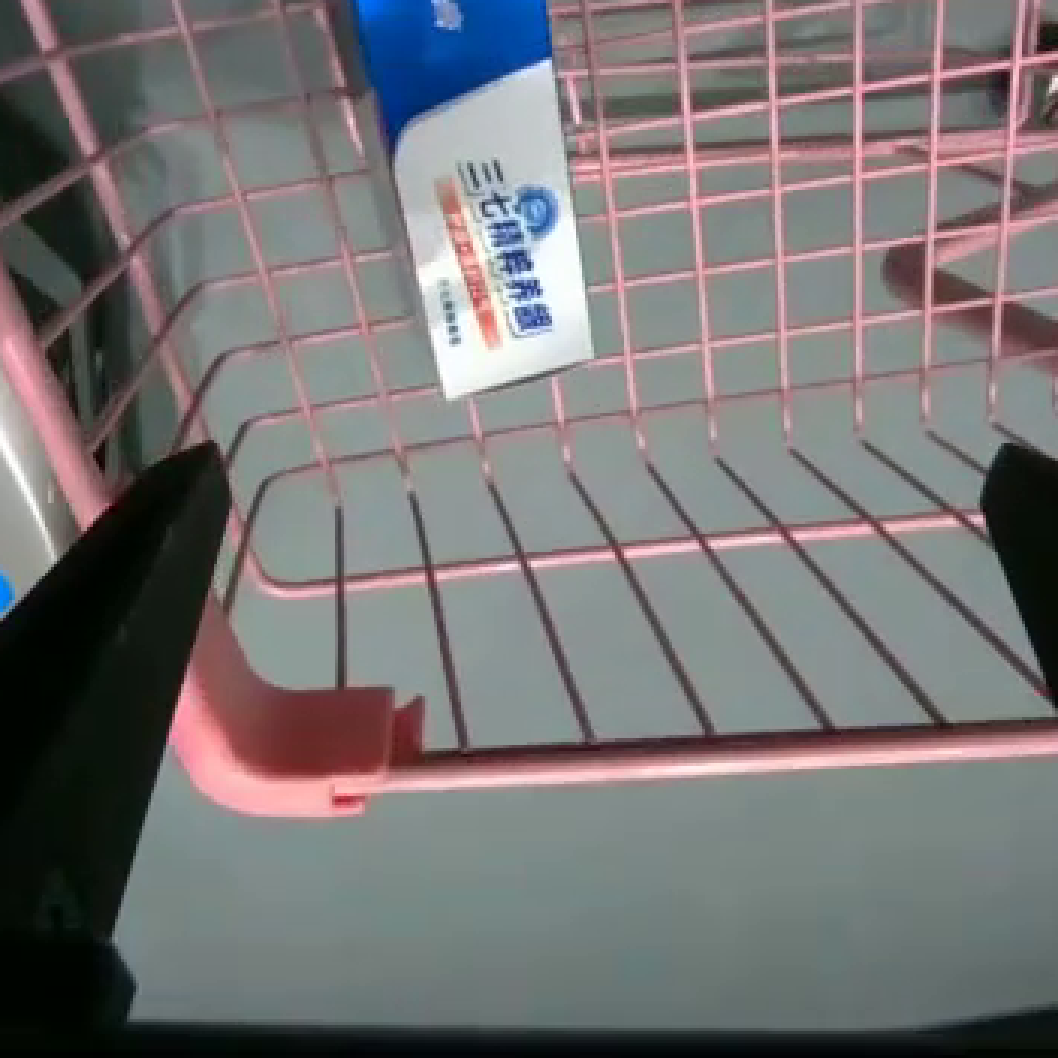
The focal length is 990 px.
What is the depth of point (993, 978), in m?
1.59
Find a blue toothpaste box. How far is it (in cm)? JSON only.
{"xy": [450, 28], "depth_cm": 19.9}
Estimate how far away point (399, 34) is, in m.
0.20
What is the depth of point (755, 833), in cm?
132.8
